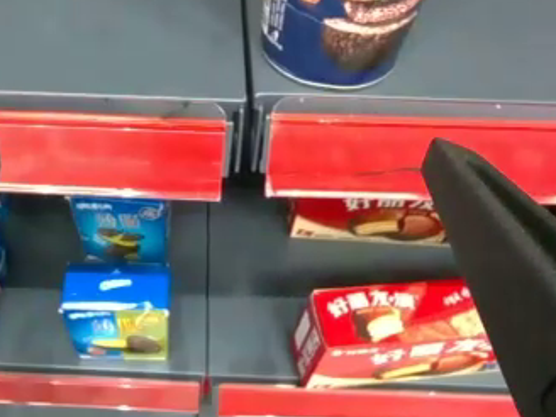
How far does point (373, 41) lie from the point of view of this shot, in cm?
25.9 cm.
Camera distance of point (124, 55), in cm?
Approximately 27.4 cm.
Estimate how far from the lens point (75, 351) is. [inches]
I'd estimate 26.8 in.
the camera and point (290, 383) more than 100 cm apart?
No.
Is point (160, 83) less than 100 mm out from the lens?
No.
